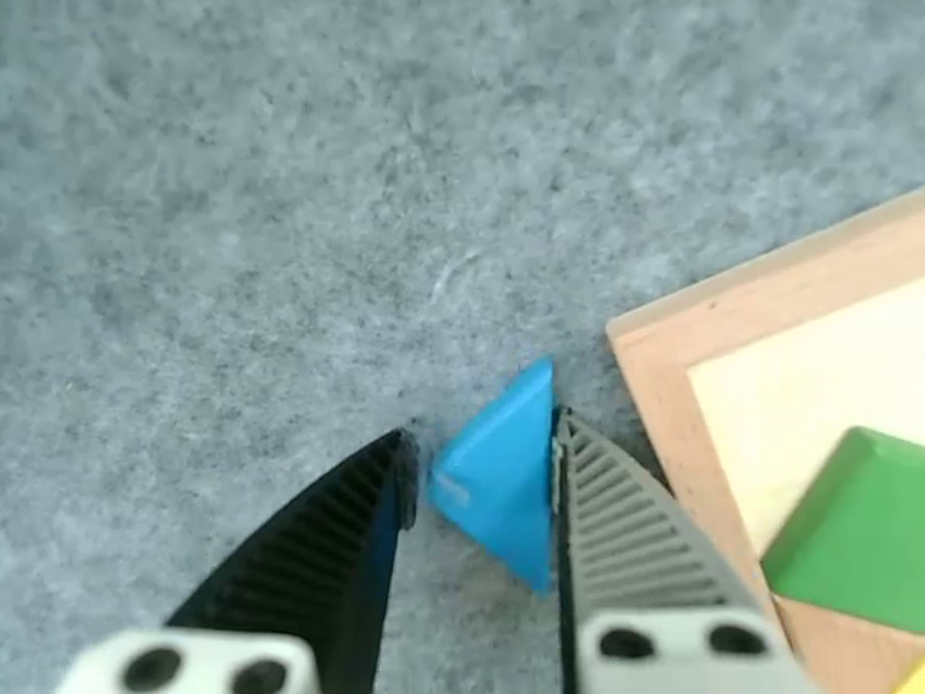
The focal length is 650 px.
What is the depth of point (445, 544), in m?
0.123
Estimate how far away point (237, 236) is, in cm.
10.0
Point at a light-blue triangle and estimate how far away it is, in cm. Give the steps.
Position in the image: (503, 472)
Endpoints: (428, 474), (550, 475)
Span in pixels = √((550 − 428)² + (475 − 474)²) = 122 px
True span ≈ 2.1 cm
Depth = focal length × true span / span in pixels = 650 × 2.1 / 122 = 11.2 cm
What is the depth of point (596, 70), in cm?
8.9
